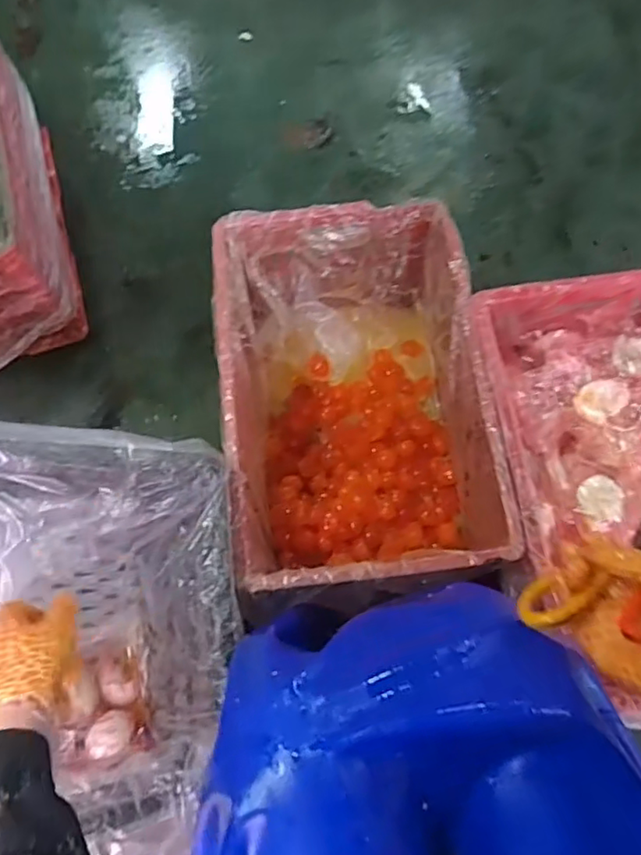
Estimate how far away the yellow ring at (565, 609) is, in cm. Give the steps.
Opposite edges: (520, 594), (603, 594)
True size ≈ 6.3 cm
Apparent size = 603 − 520 = 83 px
Focal length ≈ 600 px
Depth = focal length × true size ÷ apparent size = 600 × 6.3 ÷ 83 = 45.5 cm
